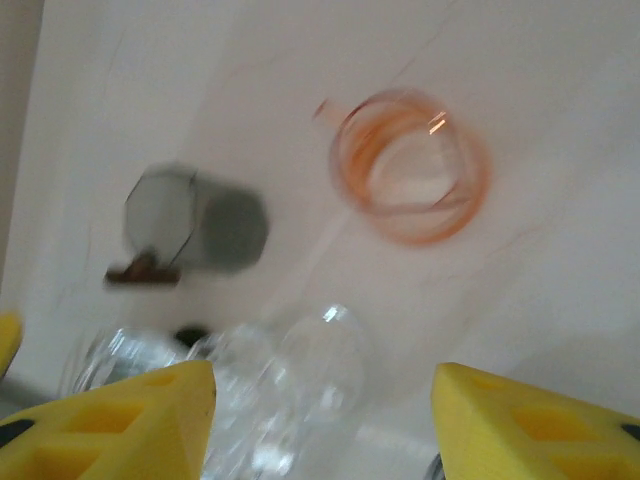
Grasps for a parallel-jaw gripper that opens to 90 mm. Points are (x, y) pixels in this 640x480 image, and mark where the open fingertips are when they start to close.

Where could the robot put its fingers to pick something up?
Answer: [[176, 273], [194, 170]]

